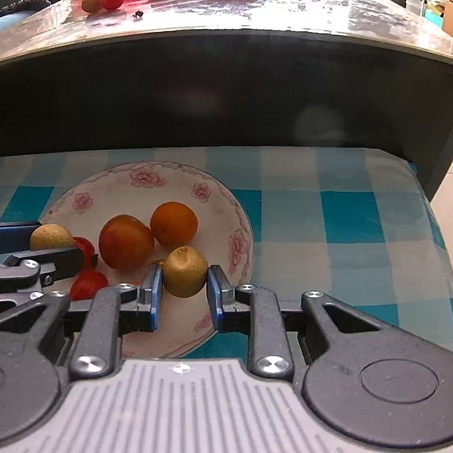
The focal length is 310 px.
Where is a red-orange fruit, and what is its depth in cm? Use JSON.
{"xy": [126, 242], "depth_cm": 21.9}
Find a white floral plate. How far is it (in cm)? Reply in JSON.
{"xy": [221, 202], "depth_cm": 24.6}
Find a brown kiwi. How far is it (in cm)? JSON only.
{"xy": [52, 236], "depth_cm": 16.7}
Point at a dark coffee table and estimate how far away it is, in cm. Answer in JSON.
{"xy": [221, 35], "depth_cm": 21.6}
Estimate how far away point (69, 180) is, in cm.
32.9
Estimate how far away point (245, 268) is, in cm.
19.8
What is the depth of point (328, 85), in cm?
23.7
